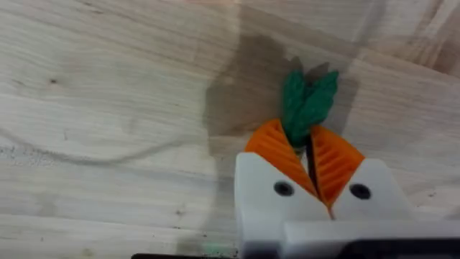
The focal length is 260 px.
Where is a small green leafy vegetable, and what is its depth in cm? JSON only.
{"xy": [305, 104], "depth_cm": 18.2}
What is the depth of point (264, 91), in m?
0.184
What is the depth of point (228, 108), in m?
0.189
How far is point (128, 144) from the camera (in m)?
0.199
